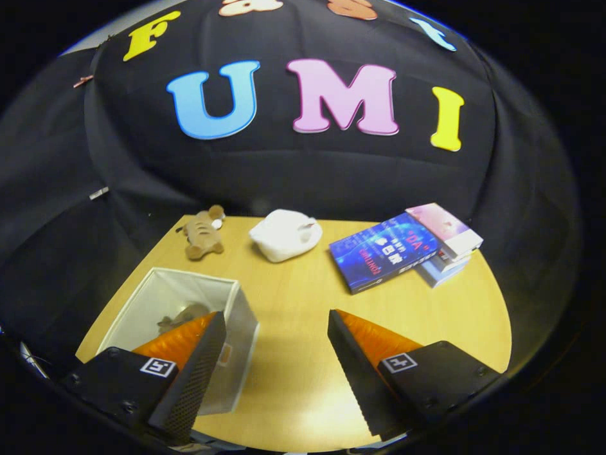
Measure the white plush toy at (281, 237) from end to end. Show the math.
Actual size ≈ 16.0 cm
Edge pixels: (262, 253), (308, 217)
Size in the image = √((308 - 262)² + (253 - 217)²) = 58 px
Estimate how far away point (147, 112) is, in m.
0.606
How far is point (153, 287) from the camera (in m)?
0.367
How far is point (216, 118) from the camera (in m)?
0.615
